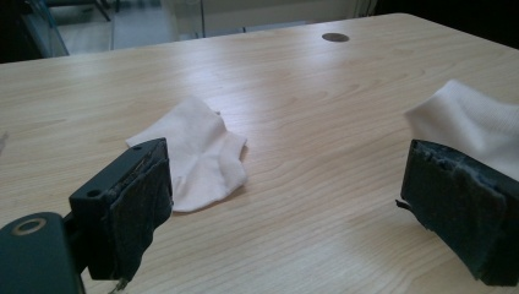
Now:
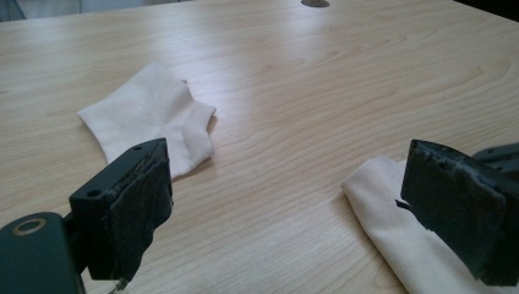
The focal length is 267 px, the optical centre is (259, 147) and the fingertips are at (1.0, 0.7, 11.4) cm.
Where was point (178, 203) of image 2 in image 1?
[215, 226]
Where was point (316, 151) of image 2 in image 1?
[340, 181]
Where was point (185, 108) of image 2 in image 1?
[220, 138]
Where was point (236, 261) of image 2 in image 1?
[270, 282]
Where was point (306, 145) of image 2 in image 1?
[331, 175]
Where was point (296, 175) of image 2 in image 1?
[322, 204]
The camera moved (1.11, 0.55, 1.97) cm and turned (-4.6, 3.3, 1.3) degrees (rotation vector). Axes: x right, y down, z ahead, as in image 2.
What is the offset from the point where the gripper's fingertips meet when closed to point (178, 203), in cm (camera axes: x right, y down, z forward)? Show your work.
Same point in image 1: (215, 226)
Lens distortion: small
Without the rotation = (215, 226) rotated by (4.6, -3.3, -1.3) degrees = (202, 205)
Disparity in x = 202 - 178 = 24 px
Pixels from centre = 202 - 259 = -57 px
Depth = (focal length * move right - pixels from centre * move ahead) / disparity = (267 * 1.11 - (-57) * 1.97) / 24 = (296.37 - (-112.29)) / 24 = 408.66 / 24 = 17.0 cm
Right of the camera = (x - centre x) * depth / focal length = (178 - 259) * 17.0 / 267 = -5.2 cm
Down from the camera = (y - centre y) * depth / focal length = (203 - 147) * 17.0 / 267 = 3.6 cm
From the fingertips = (right, down, depth) - fingertips = (-5.2, 3.6, 17.0) - (1.0, 0.7, 11.4) = (-6.2, 2.9, 5.6) cm
If I closed now, would that point be between the fingertips? no
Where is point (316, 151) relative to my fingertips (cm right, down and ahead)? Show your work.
Same point in image 1: (340, 181)
Lens distortion: small
Without the rotation = (340, 181) rotated by (4.6, -3.3, -1.3) degrees = (323, 157)
Disparity in x = 323 - 316 = 7 px, too small to triangulate
Depth by eye: about 20.4 cm
Right of the camera = (x - centre x) * depth / focal length = (316 - 259) * 20.4 / 267 = 4.4 cm
Down from the camera = (y - centre y) * depth / focal length = (151 - 147) * 20.4 / 267 = 0.3 cm
From the fingertips = (right, down, depth) - fingertips = (4.4, 0.3, 20.4) - (1.0, 0.7, 11.4) = (3.4, -0.4, 9.0) cm
If I closed now, would that point be between the fingertips? no
